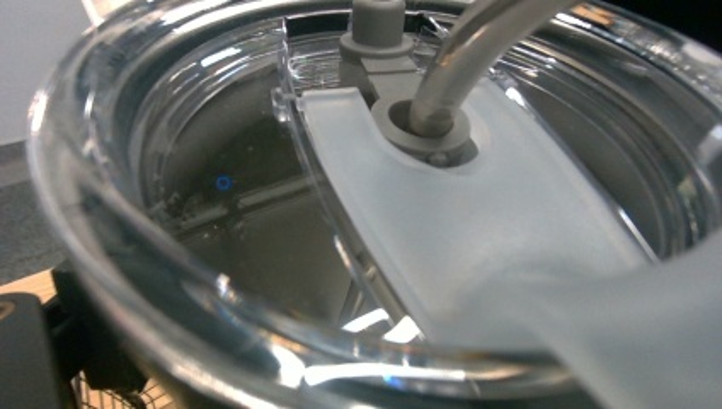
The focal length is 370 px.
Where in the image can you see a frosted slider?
[477, 224]

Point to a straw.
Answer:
(464,58)

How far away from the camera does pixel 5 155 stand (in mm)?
1377
